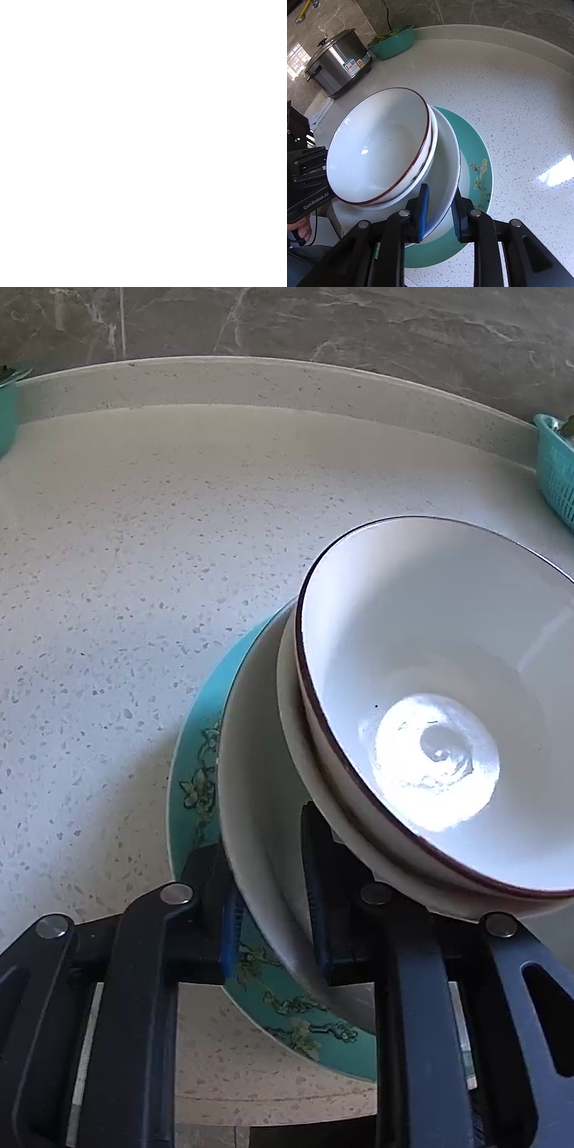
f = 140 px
Need depth of pixel 548,151 from the camera. Give it in cm. Return JSON. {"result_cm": 13}
which of pixel 459,57 and pixel 424,255 does the camera see from farther away
Return JSON. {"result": "pixel 459,57"}
Which one is deeper in the image, pixel 395,174 or pixel 392,72? Return JSON. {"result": "pixel 392,72"}
How far does pixel 390,221 lie from the point of view of this shot, in cm? Return JSON. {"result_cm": 7}
Can you measure pixel 392,72 to pixel 459,57, in cm? Return JSON. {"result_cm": 18}
If I'm looking through this camera, how far away is pixel 356,127, in cm? Return JSON. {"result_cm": 13}
